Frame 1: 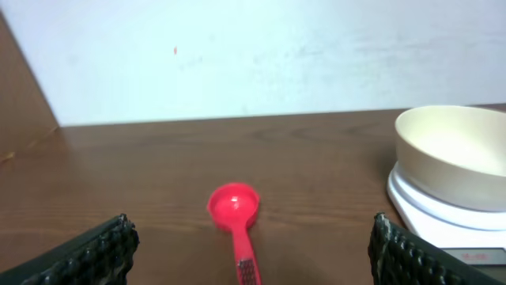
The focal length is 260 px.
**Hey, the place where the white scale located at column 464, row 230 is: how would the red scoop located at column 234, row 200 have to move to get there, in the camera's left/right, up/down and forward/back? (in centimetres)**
right: 25.5 centimeters; down: 1.7 centimeters; back: 7.2 centimeters

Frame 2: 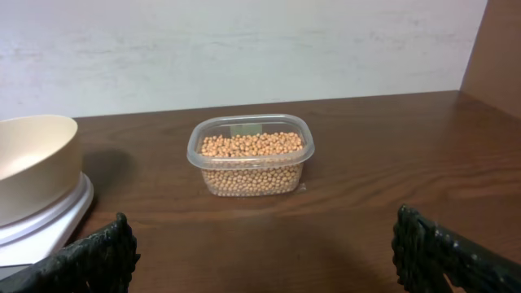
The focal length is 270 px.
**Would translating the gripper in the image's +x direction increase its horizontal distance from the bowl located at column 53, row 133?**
yes

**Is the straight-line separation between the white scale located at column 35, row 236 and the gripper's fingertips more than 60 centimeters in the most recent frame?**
no

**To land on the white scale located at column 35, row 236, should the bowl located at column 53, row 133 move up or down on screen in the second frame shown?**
down

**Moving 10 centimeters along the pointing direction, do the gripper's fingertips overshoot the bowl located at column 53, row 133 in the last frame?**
no

